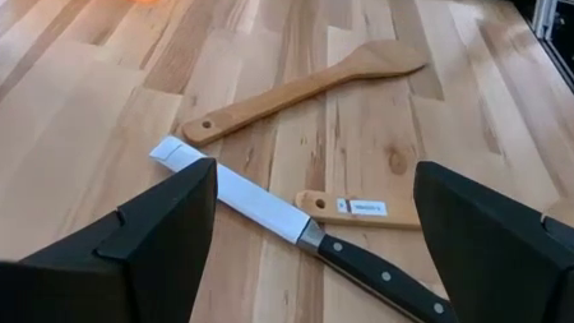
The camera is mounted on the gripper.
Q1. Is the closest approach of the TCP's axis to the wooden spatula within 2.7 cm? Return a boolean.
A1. false

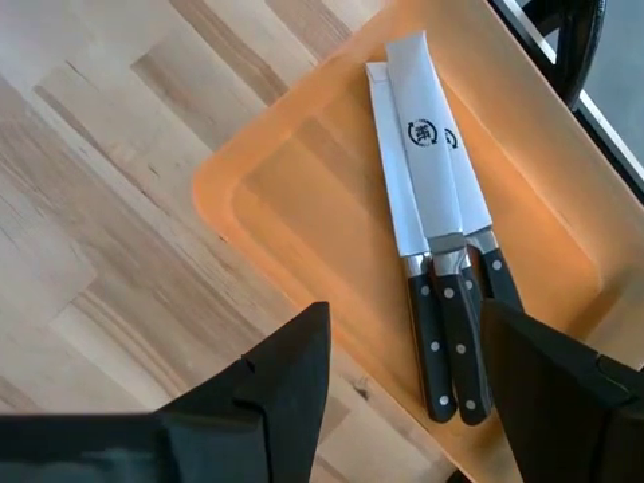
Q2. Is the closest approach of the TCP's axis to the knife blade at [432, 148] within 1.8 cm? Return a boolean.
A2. false

